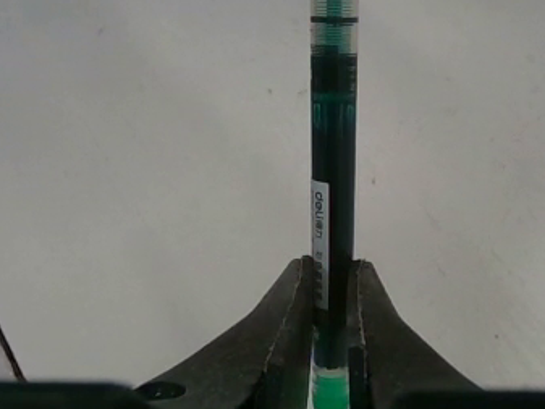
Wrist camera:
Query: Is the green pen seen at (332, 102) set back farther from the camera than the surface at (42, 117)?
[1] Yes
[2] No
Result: 2
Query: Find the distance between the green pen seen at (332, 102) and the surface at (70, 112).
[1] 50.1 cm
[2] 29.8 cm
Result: 2
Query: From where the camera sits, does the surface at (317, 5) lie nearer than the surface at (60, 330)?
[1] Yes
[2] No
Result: 1
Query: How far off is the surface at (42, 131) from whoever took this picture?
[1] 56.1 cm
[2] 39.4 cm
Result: 2
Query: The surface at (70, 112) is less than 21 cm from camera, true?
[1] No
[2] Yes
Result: 1
